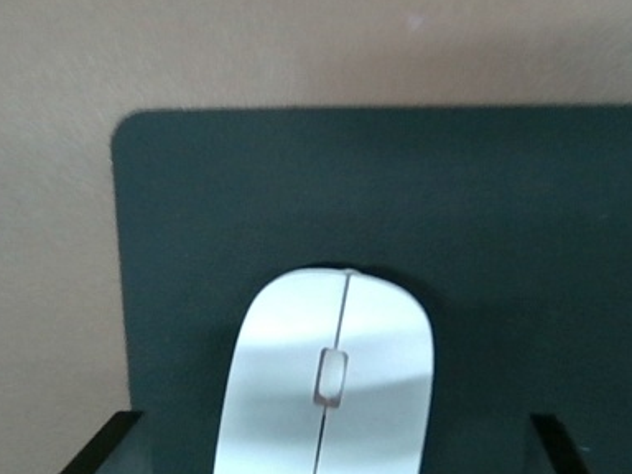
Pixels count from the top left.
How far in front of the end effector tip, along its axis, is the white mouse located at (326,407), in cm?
1.3
